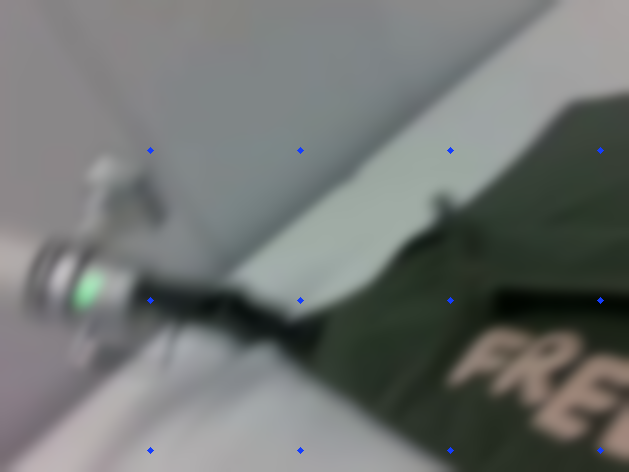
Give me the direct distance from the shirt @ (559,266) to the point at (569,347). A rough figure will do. Approx. 0.09 meters
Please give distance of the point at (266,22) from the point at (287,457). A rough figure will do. Approx. 0.68 meters
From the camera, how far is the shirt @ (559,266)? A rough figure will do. Approx. 0.45 meters
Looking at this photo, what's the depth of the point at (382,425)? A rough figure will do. Approx. 0.43 meters
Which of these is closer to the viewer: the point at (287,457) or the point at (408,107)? The point at (287,457)
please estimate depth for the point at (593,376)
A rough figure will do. Approx. 0.34 meters
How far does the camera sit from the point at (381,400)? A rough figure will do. Approx. 0.45 meters
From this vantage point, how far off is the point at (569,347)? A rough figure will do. Approx. 0.37 meters
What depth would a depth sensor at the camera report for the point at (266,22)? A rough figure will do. Approx. 0.97 meters
